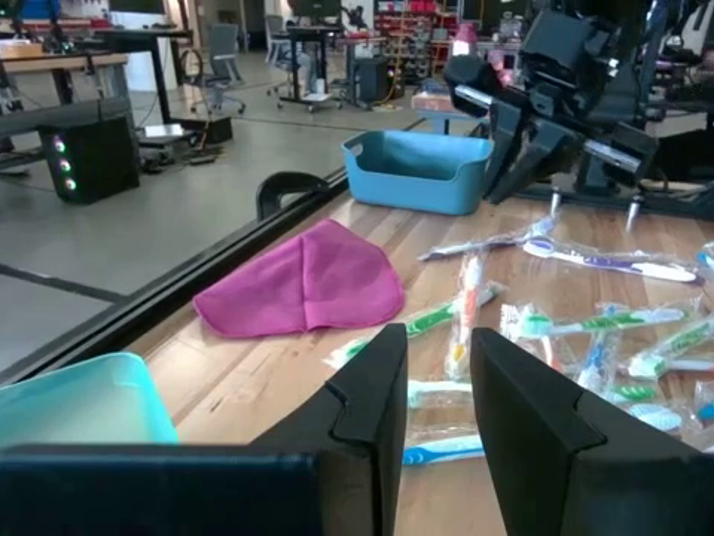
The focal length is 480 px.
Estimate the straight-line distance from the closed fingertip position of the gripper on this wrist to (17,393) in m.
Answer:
0.258

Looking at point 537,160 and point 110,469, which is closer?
point 110,469

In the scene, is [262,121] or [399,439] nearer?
[399,439]

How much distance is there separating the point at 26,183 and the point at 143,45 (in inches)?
52.56

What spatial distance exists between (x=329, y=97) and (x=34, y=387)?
5.550m

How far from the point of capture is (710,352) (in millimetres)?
366

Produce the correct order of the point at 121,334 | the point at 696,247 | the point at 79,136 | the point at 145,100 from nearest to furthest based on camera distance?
the point at 121,334, the point at 696,247, the point at 79,136, the point at 145,100

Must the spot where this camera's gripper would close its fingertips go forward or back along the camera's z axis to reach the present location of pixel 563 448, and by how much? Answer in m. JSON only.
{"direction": "back", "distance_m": 0.050}

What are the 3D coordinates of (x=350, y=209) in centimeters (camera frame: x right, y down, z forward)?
(-0.8, -8.2, 67.9)

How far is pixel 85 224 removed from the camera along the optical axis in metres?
3.050

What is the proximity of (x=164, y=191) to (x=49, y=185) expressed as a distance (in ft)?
2.848

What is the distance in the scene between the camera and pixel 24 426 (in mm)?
273

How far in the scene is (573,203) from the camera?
69.3 cm

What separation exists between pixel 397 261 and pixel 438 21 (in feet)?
16.474

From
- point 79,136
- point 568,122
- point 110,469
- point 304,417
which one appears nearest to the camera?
point 110,469

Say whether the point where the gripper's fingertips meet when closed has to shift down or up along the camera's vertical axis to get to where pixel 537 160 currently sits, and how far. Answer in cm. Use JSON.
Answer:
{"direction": "up", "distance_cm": 10.8}

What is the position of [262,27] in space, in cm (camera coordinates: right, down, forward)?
(-102.4, -263.7, 540.1)

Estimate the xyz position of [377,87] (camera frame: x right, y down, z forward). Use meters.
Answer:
(0.225, -1.934, 5.180)

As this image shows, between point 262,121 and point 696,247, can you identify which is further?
point 262,121

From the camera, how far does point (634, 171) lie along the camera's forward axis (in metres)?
0.350

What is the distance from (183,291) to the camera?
462 mm

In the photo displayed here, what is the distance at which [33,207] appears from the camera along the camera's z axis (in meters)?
3.305

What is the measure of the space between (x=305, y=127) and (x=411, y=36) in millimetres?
1438

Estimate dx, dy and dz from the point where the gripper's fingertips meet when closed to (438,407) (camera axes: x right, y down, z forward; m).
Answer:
(0.036, 0.074, 0.215)

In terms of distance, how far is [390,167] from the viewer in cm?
79.1

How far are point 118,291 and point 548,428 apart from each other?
99.23 inches

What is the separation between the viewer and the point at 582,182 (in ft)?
2.272
